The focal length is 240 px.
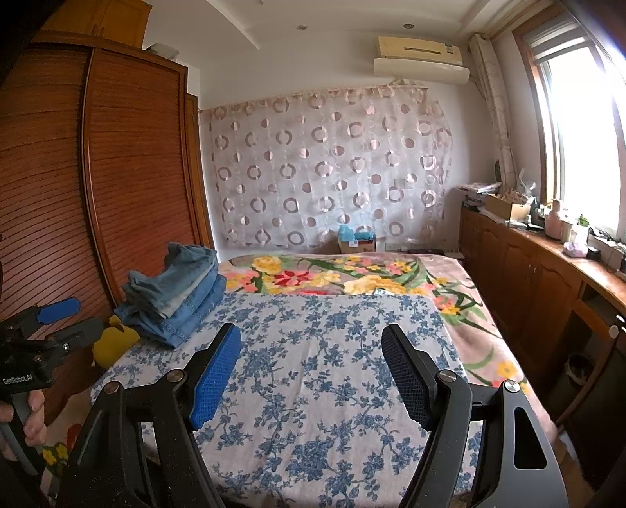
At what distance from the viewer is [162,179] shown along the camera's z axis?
1092 millimetres

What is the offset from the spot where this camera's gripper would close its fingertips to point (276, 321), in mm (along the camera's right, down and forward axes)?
(-75, 72, 460)

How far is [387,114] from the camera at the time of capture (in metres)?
1.779

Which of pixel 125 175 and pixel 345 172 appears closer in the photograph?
pixel 125 175

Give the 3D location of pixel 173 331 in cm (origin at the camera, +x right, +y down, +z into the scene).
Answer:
(-29.8, 12.6, 49.9)

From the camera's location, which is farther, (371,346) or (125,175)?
(125,175)

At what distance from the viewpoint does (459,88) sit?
4.883 ft

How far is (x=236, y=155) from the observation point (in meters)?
2.160

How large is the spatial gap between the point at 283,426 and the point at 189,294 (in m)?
0.391

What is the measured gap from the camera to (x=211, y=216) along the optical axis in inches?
97.23

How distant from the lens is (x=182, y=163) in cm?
124.0

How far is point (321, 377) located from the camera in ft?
1.374

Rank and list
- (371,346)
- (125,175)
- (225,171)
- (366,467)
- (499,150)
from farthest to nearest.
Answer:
(225,171) > (499,150) > (125,175) > (371,346) > (366,467)

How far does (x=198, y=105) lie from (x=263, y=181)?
1149mm

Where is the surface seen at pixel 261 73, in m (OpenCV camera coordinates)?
(-0.434, -1.872, 1.791)

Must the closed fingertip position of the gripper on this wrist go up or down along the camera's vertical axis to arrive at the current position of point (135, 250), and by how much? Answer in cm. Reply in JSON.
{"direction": "up", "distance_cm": 14.4}

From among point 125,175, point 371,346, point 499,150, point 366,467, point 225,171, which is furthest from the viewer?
point 225,171

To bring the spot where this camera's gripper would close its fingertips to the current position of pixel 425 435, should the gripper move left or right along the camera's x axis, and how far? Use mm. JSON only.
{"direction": "right", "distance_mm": 164}

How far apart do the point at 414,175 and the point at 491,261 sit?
3.223 feet

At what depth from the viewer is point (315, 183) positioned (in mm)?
2158

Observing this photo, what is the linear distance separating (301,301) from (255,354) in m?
0.214

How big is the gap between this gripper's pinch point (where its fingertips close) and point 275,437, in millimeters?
270

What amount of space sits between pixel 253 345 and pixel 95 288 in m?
0.707

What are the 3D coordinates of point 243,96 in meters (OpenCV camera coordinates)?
(-0.612, -1.678, 1.912)

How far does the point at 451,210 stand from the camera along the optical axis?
6.537 feet

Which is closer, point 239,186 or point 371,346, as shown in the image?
point 371,346

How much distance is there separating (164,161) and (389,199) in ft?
5.851
